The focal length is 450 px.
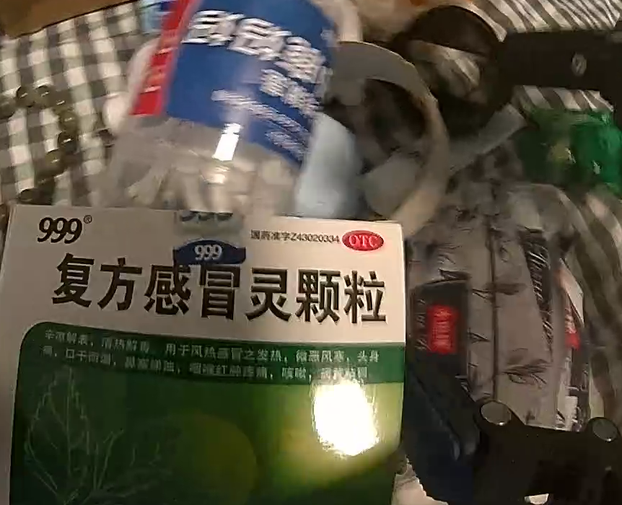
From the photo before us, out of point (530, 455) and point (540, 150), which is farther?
point (540, 150)

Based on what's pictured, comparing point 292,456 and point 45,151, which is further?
point 45,151

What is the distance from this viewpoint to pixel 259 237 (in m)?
0.094

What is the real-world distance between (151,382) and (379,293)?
0.050 metres

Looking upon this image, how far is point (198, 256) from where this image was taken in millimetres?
90

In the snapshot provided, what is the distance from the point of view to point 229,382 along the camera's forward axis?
0.085 metres

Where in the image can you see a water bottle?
[243,79]

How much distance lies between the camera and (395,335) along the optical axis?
0.308ft

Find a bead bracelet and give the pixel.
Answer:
(5, 151)

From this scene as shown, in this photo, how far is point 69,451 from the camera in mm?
75

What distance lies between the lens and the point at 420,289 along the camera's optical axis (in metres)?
0.163

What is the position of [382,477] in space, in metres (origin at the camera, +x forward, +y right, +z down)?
(0.085, 0.018, 0.047)

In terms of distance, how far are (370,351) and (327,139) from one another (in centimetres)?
10.2

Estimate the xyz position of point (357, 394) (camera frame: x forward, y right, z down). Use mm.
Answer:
(89, 11, 29)

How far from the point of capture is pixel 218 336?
87 millimetres

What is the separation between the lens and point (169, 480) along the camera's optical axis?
3.05 inches

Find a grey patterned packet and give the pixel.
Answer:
(503, 303)

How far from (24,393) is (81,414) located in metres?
0.014

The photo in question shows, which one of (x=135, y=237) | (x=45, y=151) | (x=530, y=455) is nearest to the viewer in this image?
(x=530, y=455)

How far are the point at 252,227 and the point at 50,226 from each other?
0.045 m
